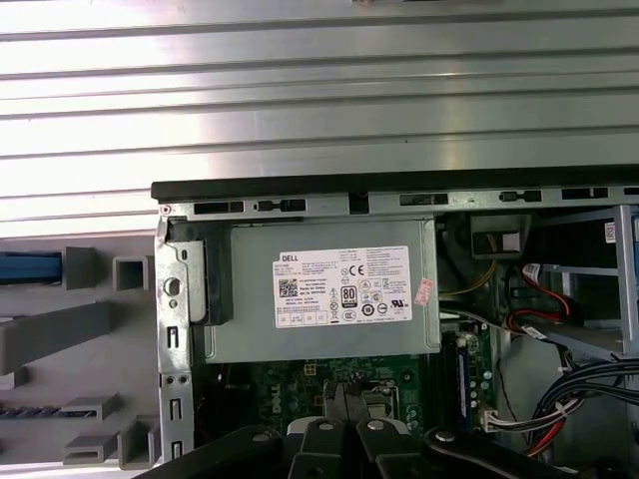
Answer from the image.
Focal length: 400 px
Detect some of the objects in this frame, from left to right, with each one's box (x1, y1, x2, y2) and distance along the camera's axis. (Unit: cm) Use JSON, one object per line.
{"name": "blue plastic part", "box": [0, 252, 62, 284], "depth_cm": 28.2}
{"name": "green circuit board", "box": [252, 355, 423, 435], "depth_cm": 35.6}
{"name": "blue plastic part", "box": [457, 347, 472, 430], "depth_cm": 33.7}
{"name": "green circuit board", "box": [467, 328, 496, 429], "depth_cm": 35.7}
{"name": "black cable bundle", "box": [529, 359, 639, 453], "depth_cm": 30.9}

